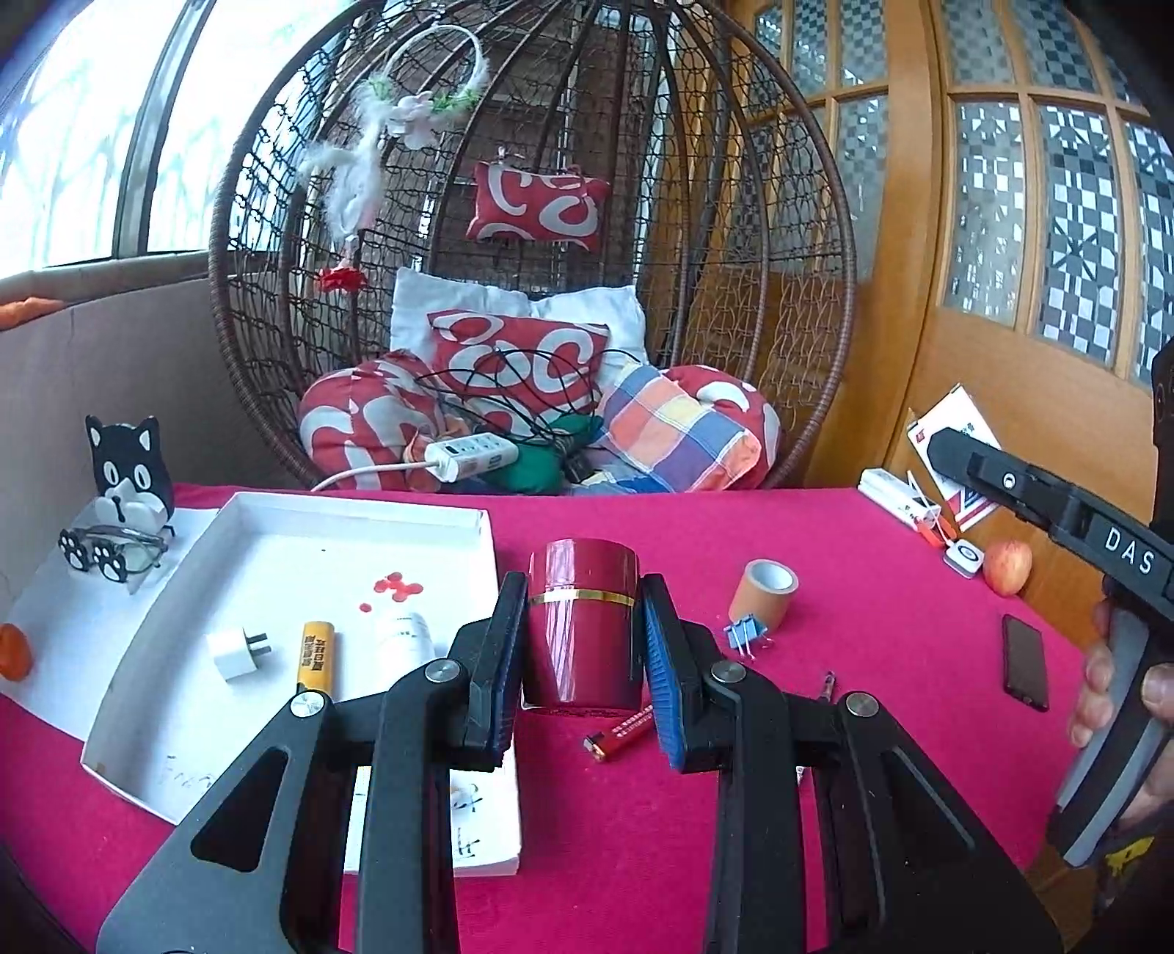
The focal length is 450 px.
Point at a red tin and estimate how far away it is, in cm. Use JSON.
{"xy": [582, 624], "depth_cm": 9.5}
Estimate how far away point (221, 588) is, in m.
0.275
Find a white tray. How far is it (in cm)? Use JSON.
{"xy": [470, 525], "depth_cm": 39.9}
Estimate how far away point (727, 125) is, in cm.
80.5
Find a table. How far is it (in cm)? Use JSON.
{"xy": [844, 558], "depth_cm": 47.8}
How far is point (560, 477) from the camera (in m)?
0.619
